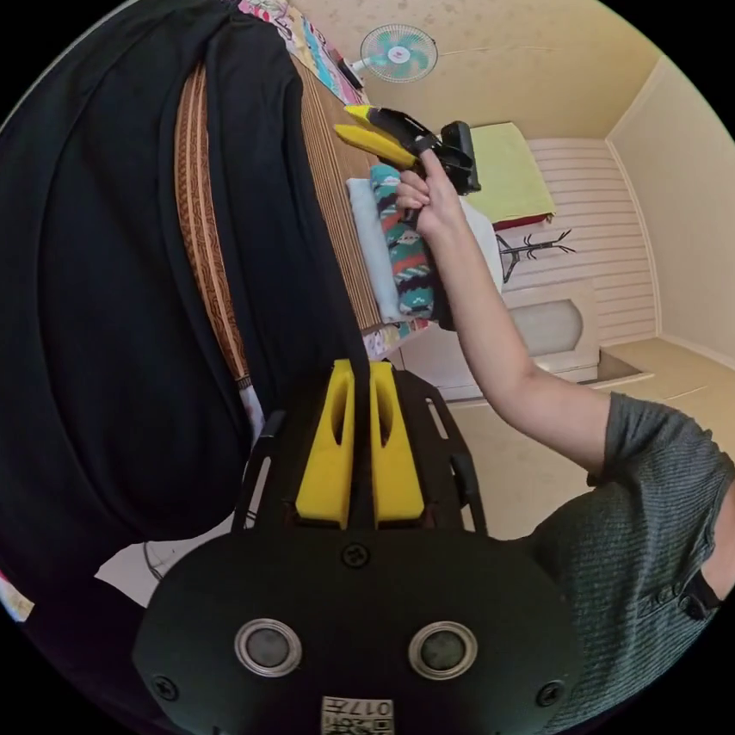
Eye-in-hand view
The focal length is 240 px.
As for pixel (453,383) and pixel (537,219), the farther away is pixel (453,383).
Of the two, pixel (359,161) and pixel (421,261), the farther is pixel (359,161).
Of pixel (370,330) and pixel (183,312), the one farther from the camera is pixel (370,330).
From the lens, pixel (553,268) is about 219.3 cm away.
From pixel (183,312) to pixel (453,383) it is 316.0 cm.
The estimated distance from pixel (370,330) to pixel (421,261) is 21.8 cm.
